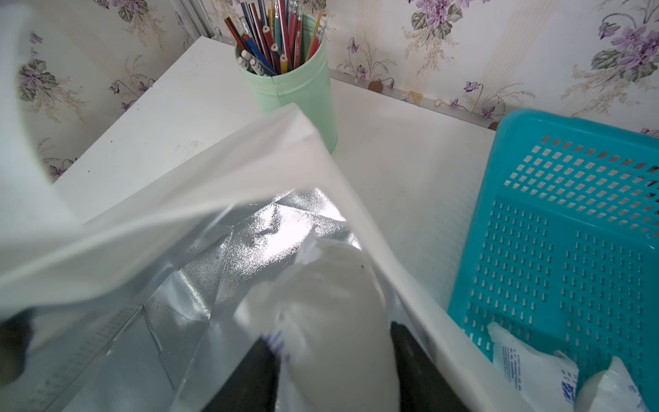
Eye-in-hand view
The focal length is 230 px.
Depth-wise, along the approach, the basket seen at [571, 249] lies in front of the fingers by 7in.
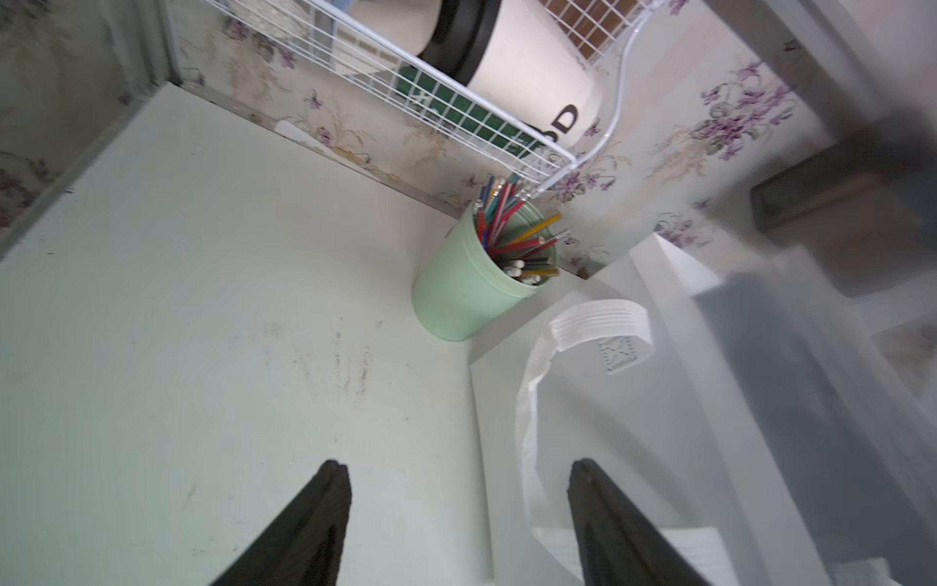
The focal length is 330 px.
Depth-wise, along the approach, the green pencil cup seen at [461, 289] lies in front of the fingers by 9in.
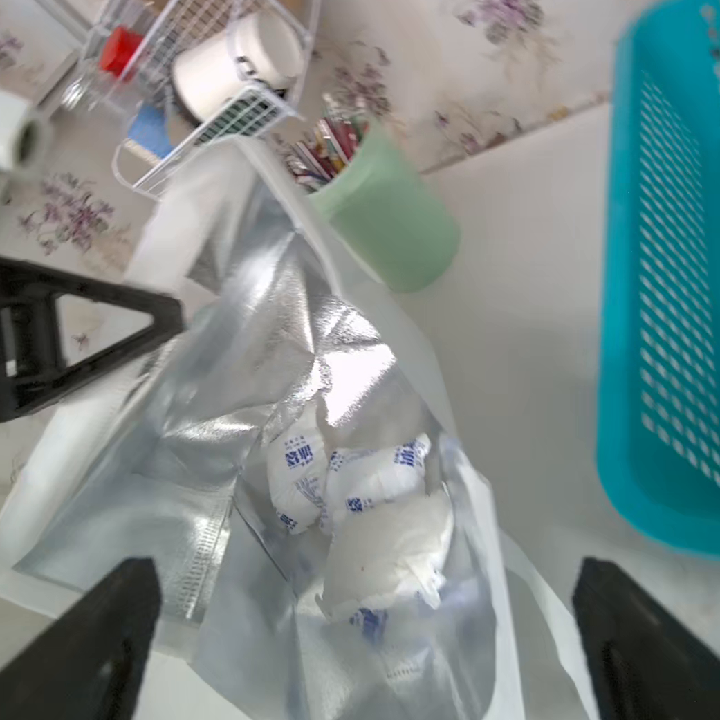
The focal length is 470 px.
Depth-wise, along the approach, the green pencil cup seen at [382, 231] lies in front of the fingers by 15in.
